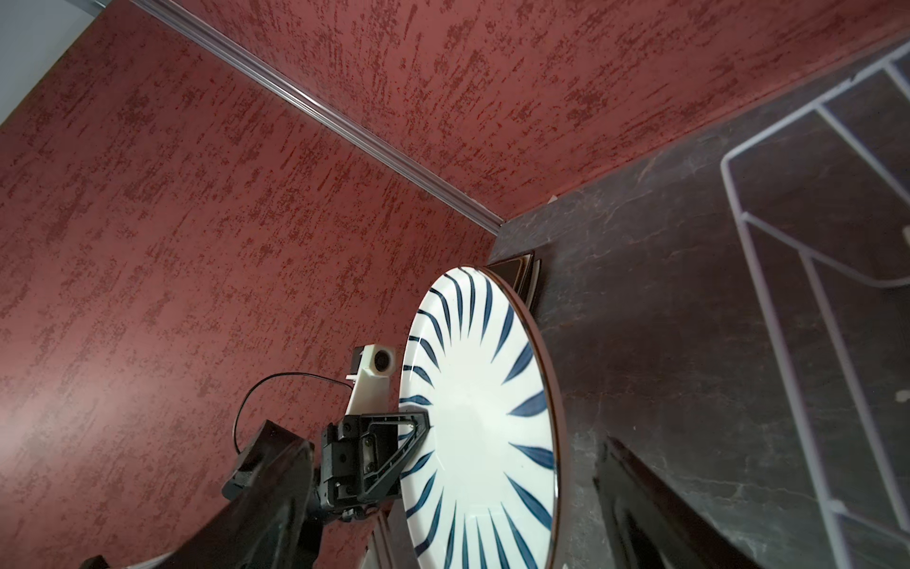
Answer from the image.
**Which direction, left or right, aligns the end effector with the rack located at (768, 305)? Format: JSON**
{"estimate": "right"}

**Compute the depth of the rack located at (768, 305) in camera coordinates. Measure in cm. Format: JSON**
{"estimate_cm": 26.4}

